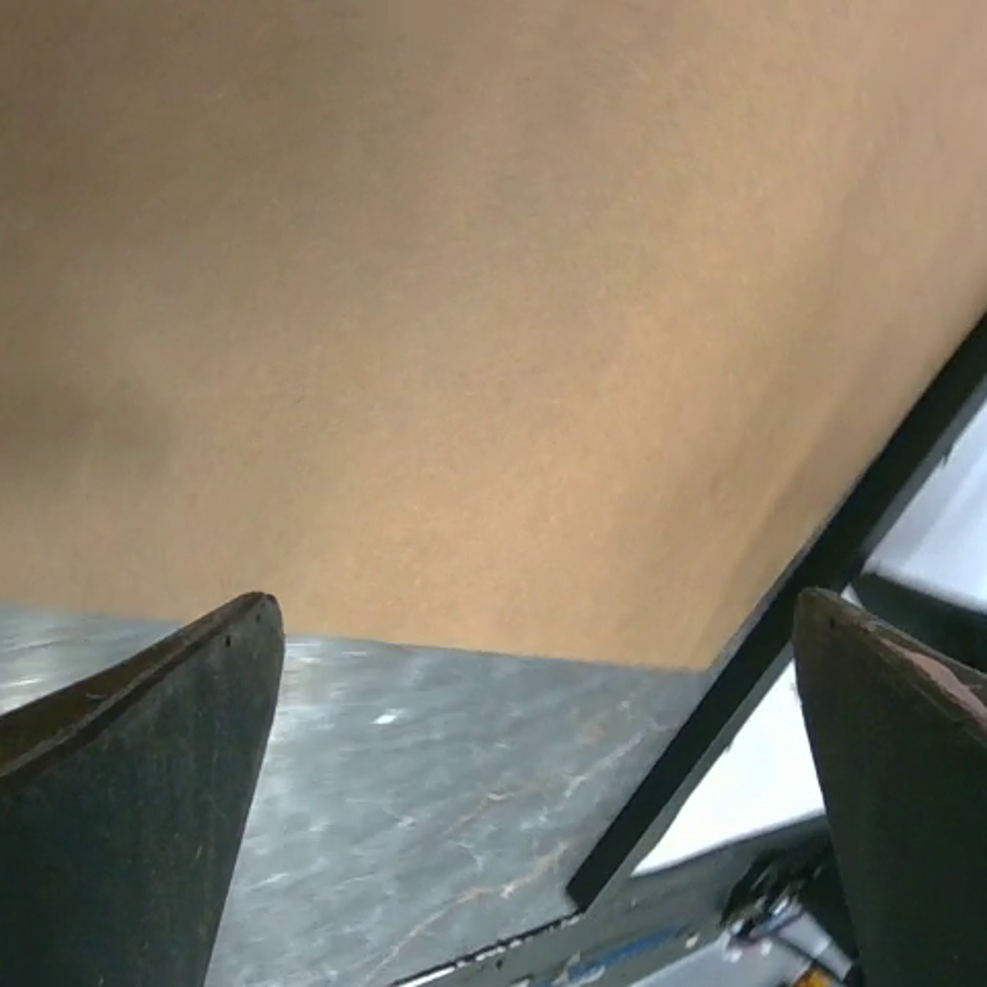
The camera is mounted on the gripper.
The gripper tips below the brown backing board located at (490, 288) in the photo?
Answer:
Yes.
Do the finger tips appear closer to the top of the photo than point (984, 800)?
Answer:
Yes.
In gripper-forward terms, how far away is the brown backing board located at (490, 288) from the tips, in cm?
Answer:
About 6.7 cm.
